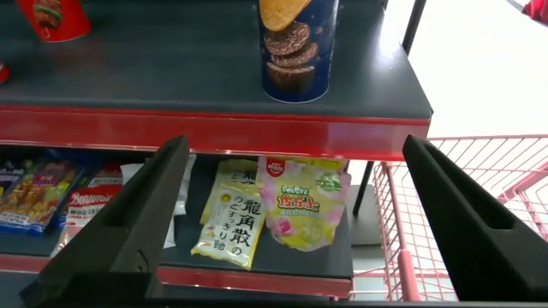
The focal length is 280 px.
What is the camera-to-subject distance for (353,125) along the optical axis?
25.2 centimetres

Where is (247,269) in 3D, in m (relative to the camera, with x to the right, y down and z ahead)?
(-0.050, 0.233, 0.568)

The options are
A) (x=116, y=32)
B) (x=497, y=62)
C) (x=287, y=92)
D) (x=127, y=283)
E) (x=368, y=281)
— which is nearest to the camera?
(x=127, y=283)

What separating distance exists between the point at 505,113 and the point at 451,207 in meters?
2.146

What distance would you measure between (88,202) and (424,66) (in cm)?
221.6

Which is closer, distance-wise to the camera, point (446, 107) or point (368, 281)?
point (368, 281)

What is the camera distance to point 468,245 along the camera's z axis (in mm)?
80

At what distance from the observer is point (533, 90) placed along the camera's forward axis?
1.831 meters

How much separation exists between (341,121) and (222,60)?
162mm

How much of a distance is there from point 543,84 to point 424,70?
74.9 cm

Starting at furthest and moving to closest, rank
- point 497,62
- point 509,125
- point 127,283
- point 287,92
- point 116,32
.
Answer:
point 497,62
point 509,125
point 116,32
point 287,92
point 127,283

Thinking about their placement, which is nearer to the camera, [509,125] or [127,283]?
[127,283]

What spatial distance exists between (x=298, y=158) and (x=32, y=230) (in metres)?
0.616

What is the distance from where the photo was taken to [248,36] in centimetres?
37.2

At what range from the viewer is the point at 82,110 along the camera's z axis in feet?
0.891

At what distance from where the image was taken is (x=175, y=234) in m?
0.625

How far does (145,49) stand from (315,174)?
32.6 centimetres

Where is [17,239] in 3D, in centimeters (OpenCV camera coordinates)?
(-56.9, 19.0, 62.9)

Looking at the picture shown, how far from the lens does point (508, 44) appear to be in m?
2.164

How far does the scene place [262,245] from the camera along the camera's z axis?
23.84 inches

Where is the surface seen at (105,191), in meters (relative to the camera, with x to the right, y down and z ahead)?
(-0.392, 0.087, 0.662)

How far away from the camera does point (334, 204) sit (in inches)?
19.61

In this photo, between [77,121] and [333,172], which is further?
[333,172]
